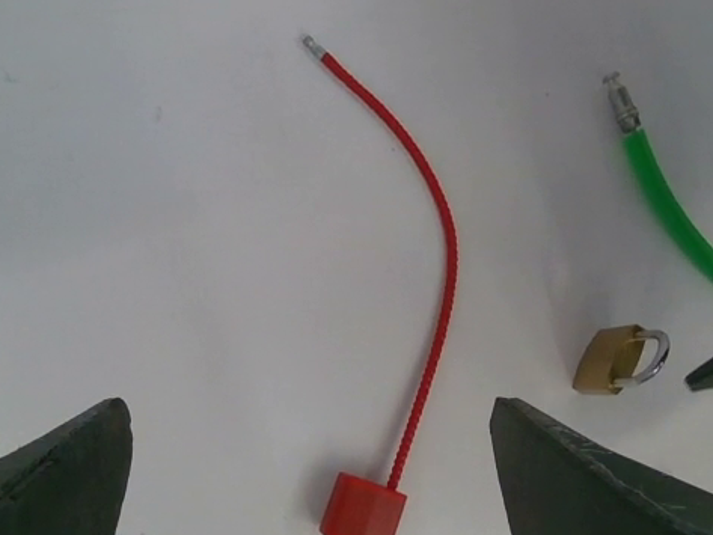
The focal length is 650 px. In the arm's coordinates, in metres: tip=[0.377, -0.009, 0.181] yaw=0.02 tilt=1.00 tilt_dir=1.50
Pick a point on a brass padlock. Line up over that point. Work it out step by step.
Brass padlock: pixel (605, 376)
Spot straight below the gripper: (268, 410)
Gap right in the picture ≈ 0.163 m
Gap up in the picture ≈ 0.016 m
Picture right, in the arm's axes = (cos(yaw), sin(yaw)) = (cos(0.02), sin(0.02)) = (1.000, 0.020)
Picture up, in the arm's axes = (-sin(yaw), cos(yaw)) = (-0.020, 1.000)
Move = gap right · picture right + gap up · picture up = 0.163 · (1.000, 0.020) + 0.016 · (-0.020, 1.000) = (0.163, 0.019) m
Target = tip + move = (0.377, -0.009) + (0.163, 0.019) = (0.540, 0.010) m
Length of the move = √(0.163² + 0.019²) = 0.164 m
Lined up to begin with (within 0.02 m)? 0.164 ≥ 0.02, so no
